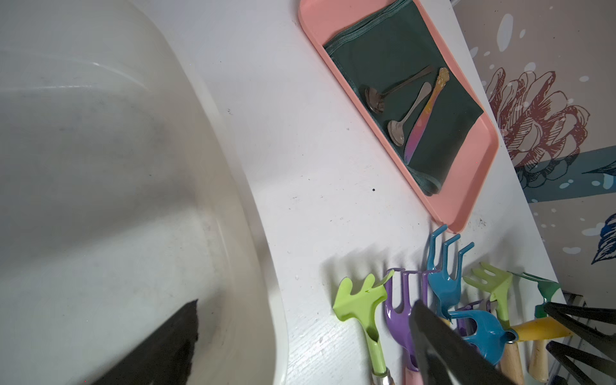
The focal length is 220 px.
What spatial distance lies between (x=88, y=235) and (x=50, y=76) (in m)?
0.116

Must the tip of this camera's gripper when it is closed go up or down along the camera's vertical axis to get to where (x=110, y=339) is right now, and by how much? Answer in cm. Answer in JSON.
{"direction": "down", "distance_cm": 4.9}

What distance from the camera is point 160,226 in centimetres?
17.5

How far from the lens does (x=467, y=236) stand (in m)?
0.352

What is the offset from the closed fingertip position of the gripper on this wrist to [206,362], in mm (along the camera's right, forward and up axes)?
(-78, 76, -79)

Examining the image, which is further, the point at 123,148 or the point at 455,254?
the point at 455,254

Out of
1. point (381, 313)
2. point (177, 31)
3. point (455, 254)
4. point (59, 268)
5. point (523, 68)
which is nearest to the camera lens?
point (59, 268)

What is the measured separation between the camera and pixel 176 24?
0.700 ft

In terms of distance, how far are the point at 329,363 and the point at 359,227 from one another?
13.5 cm

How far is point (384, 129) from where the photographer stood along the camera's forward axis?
0.300 m

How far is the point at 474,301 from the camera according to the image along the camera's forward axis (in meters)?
0.331

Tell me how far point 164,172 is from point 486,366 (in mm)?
218

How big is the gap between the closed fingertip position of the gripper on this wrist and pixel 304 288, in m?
0.132

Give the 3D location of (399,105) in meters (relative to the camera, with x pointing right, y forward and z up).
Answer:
(0.143, 0.325, 0.116)

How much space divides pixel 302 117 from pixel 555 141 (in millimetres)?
575

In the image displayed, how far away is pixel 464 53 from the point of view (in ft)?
1.502

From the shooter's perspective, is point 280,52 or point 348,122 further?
point 348,122

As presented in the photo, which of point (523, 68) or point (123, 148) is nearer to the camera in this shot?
point (123, 148)

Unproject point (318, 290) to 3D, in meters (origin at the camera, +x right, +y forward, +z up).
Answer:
(0.015, 0.226, -0.100)

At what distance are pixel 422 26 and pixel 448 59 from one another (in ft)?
0.258

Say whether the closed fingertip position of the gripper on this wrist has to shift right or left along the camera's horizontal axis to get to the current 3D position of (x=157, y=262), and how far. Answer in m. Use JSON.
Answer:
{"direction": "left", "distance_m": 0.115}

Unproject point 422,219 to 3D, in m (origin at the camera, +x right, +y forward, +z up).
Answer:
(0.171, 0.313, -0.043)

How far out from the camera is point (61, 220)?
0.494ft

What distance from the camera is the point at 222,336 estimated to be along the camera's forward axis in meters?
0.180

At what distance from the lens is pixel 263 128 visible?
0.761 ft

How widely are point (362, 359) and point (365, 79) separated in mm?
324

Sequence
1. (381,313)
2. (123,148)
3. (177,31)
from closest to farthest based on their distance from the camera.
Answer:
(123,148) → (177,31) → (381,313)
